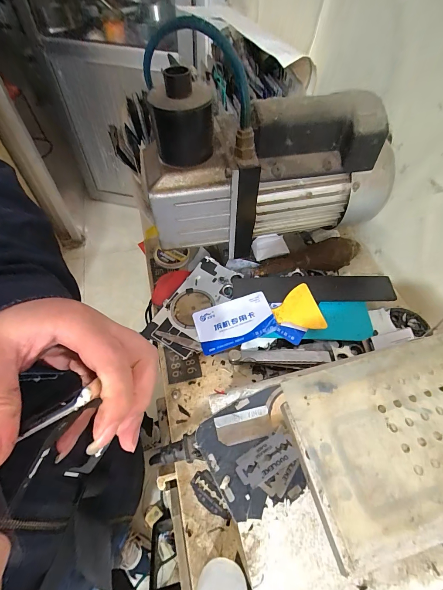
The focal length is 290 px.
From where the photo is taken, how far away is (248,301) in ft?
1.082

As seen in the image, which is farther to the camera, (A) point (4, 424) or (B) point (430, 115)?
(B) point (430, 115)

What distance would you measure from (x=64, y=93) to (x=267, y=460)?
1811 mm

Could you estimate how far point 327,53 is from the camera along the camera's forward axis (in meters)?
0.568

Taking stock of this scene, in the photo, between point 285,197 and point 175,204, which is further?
point 285,197

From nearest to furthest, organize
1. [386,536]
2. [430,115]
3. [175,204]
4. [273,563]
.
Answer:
1. [386,536]
2. [273,563]
3. [175,204]
4. [430,115]

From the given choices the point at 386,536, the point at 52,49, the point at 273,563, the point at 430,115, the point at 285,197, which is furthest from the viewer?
the point at 52,49

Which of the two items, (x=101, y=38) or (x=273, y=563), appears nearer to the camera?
(x=273, y=563)

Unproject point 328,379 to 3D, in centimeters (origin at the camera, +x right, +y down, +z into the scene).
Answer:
(6.3, 5.0, 16.9)

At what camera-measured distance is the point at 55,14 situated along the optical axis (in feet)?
4.483

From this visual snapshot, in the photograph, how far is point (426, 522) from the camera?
5.14 inches

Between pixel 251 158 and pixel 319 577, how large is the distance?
30.3 cm

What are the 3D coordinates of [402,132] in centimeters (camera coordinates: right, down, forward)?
(25.6, -23.1, 40.4)

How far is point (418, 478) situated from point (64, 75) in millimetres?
1819

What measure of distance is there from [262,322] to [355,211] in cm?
17.8

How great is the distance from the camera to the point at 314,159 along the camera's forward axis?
0.971ft

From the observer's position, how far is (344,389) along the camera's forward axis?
0.166 m

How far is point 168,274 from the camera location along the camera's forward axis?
14.80 inches

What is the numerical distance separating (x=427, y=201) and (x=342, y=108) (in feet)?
0.652

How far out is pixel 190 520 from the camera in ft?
0.763

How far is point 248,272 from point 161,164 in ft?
0.546

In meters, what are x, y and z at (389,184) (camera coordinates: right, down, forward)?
(0.193, -0.128, 0.329)

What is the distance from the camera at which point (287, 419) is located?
158mm
